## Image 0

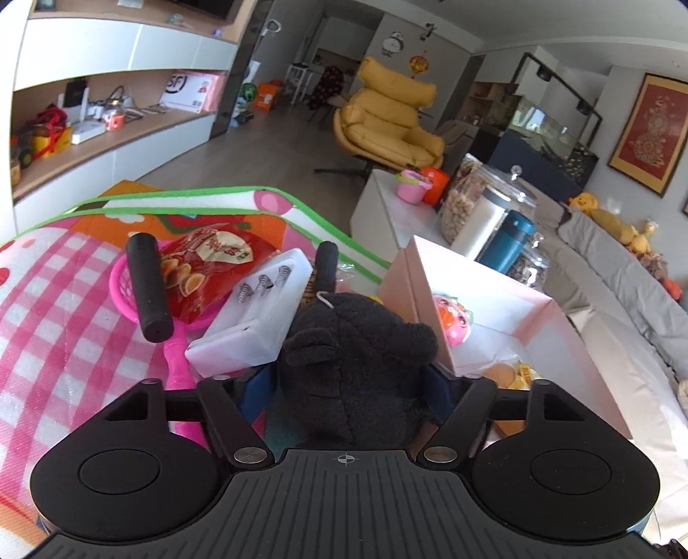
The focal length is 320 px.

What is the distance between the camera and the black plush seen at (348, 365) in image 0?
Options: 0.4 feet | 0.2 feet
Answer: 0.4 feet
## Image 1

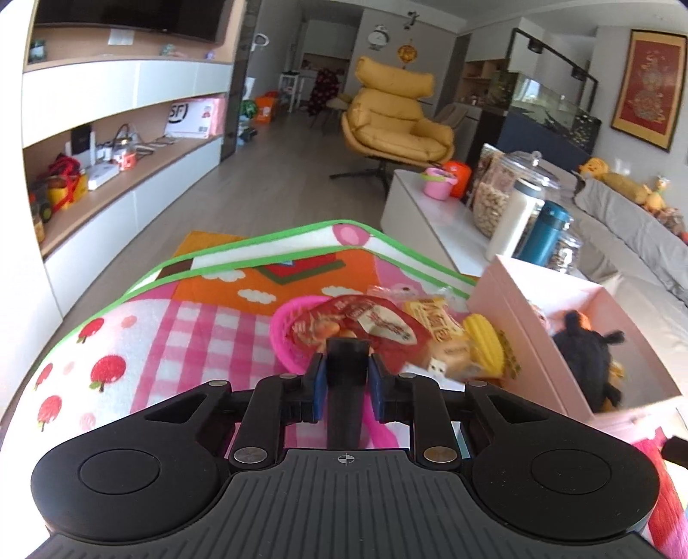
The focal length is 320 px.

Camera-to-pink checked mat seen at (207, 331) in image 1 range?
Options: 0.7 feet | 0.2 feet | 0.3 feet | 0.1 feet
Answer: 0.7 feet
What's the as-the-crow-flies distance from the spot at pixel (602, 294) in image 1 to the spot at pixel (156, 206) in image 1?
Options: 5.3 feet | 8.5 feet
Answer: 5.3 feet
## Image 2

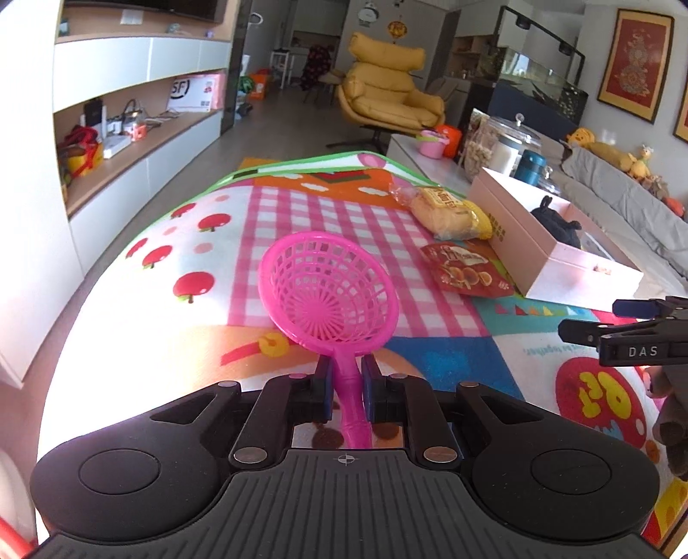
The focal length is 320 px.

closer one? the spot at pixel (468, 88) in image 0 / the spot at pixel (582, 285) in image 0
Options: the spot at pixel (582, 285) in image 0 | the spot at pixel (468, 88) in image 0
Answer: the spot at pixel (582, 285) in image 0
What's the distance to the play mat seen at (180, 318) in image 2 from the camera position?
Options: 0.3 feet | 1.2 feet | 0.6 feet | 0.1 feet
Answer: 0.6 feet
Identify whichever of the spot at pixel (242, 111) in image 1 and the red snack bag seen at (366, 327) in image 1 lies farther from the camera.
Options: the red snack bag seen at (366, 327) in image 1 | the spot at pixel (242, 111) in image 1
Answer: the spot at pixel (242, 111) in image 1
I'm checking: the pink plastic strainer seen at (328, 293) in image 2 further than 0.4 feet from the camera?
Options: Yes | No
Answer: Yes
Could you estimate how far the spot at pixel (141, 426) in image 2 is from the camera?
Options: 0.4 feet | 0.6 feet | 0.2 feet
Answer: 0.2 feet
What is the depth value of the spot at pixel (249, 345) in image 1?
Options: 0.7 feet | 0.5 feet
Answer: 0.7 feet
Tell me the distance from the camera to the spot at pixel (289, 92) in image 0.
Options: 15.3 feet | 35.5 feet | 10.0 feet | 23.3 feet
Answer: 15.3 feet
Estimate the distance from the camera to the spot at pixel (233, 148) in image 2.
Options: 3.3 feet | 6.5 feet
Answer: 6.5 feet
